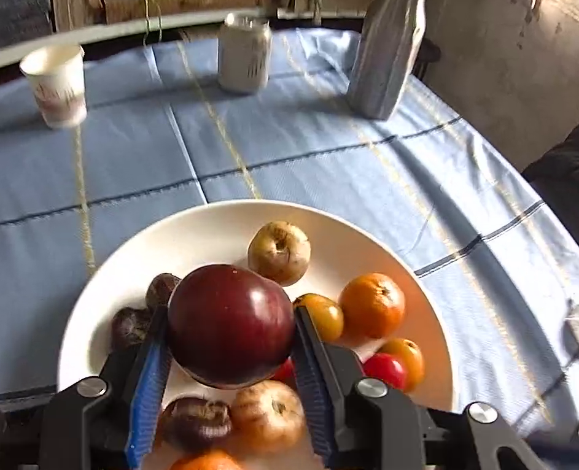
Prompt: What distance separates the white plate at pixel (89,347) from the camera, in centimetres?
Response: Around 20.3 centimeters.

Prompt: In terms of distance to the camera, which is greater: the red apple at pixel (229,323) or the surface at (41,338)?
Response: The surface at (41,338).

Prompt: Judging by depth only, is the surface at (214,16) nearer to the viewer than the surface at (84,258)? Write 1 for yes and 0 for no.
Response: 0

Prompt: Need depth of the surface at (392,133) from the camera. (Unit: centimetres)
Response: Around 44.4 centimeters.

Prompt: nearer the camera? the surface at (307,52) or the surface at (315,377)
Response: The surface at (315,377).

